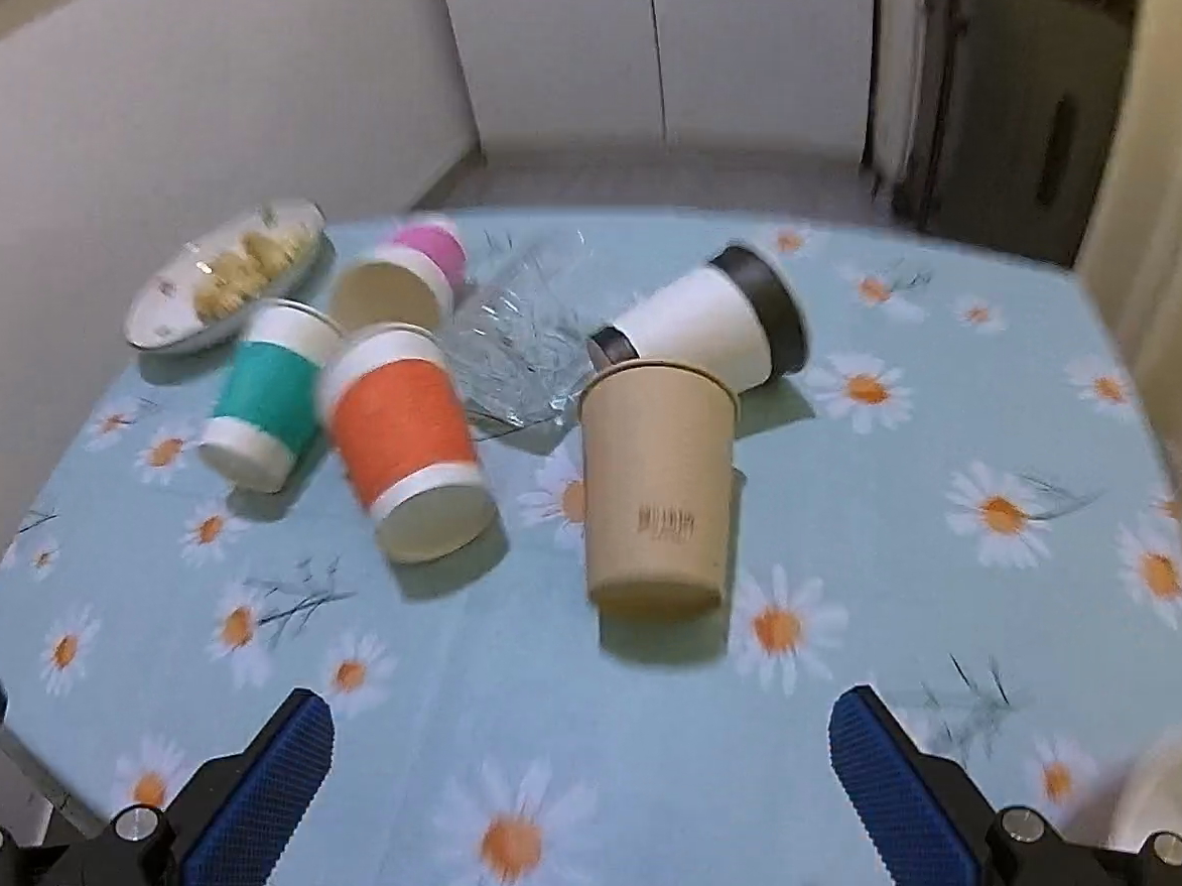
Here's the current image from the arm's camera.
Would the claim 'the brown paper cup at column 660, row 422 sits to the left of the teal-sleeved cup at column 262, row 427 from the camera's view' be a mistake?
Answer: yes
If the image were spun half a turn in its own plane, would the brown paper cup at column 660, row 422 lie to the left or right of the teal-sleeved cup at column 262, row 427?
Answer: left
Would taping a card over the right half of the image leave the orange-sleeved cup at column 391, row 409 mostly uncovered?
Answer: yes
